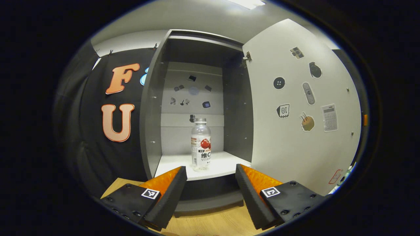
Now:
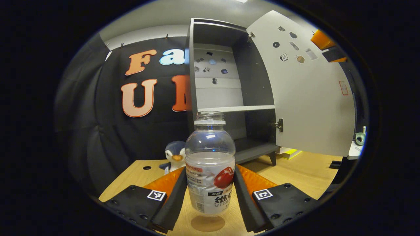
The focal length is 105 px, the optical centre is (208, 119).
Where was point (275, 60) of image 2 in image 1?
[269, 111]
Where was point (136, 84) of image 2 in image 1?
[114, 107]
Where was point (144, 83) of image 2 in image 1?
[122, 107]
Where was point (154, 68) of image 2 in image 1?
[133, 89]
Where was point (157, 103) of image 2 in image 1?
[135, 131]
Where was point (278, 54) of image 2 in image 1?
[277, 101]
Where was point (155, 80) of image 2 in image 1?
[132, 106]
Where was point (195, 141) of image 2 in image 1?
moved
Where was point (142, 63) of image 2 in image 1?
[123, 80]
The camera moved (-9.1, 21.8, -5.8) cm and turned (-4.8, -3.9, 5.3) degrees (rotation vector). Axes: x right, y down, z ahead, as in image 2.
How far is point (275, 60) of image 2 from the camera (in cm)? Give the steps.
In image 1: (269, 111)
Lens distortion: too large to triangulate
Estimated depth ~ 31.3 cm
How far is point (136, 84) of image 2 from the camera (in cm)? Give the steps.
In image 1: (114, 107)
Lens distortion: too large to triangulate
Estimated depth ~ 62.6 cm
